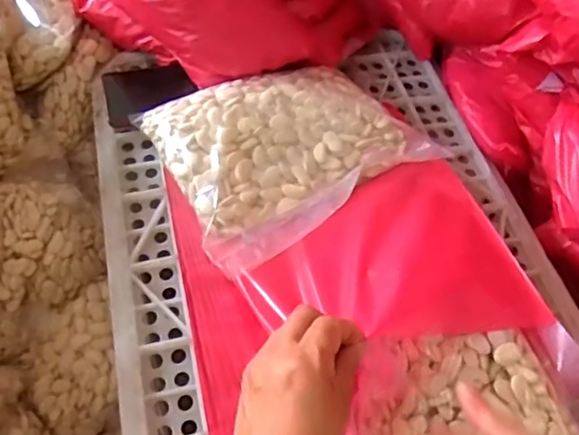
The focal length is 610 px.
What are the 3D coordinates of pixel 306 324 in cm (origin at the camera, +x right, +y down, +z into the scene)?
(1.1, 6.8, 38.5)

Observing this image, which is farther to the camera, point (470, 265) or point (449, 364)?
point (470, 265)

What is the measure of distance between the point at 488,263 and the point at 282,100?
0.250 metres

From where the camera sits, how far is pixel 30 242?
604 millimetres

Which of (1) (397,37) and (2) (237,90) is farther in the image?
(1) (397,37)

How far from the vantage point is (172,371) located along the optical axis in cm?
49.8

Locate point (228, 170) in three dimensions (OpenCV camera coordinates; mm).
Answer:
(-57, -43, 560)

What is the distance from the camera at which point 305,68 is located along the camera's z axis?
65.4 cm

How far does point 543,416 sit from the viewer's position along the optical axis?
441mm

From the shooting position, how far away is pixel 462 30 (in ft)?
2.135

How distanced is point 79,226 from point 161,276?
0.460 feet

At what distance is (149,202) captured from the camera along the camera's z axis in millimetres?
594

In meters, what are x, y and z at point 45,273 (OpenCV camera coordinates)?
(-0.244, 0.056, 0.607)

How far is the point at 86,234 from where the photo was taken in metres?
0.637

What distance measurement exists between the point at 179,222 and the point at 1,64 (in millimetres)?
273

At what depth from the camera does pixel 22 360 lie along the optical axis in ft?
1.999

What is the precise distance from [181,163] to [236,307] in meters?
0.147

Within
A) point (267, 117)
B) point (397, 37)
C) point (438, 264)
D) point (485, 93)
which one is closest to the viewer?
point (438, 264)

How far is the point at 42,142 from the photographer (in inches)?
26.84

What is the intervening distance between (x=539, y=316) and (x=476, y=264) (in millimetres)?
63

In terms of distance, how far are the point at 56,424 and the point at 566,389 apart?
18.65 inches

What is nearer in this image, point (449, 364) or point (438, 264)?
point (449, 364)

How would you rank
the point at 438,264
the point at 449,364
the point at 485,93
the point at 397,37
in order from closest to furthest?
the point at 449,364
the point at 438,264
the point at 485,93
the point at 397,37
